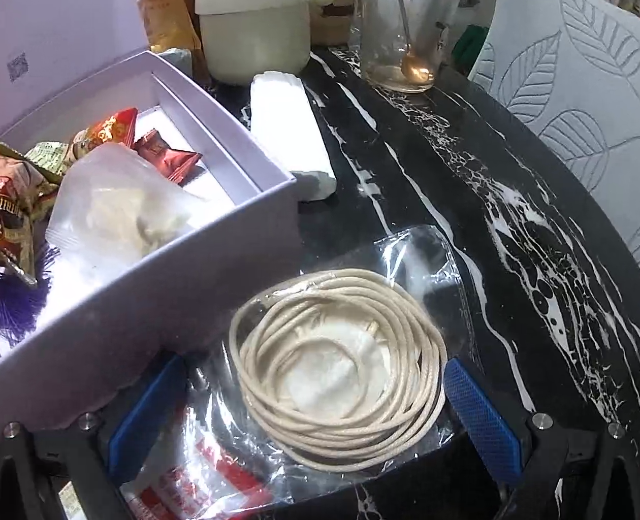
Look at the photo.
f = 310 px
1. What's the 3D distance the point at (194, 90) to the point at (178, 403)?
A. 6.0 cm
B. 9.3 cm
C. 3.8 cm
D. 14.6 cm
D. 14.6 cm
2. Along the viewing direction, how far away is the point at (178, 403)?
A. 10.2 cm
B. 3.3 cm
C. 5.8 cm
A. 10.2 cm
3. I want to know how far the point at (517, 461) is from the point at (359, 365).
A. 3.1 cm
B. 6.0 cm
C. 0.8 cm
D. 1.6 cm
B. 6.0 cm
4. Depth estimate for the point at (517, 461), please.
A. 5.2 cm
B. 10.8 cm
A. 5.2 cm
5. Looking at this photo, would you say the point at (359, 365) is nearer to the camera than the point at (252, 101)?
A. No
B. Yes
B. Yes
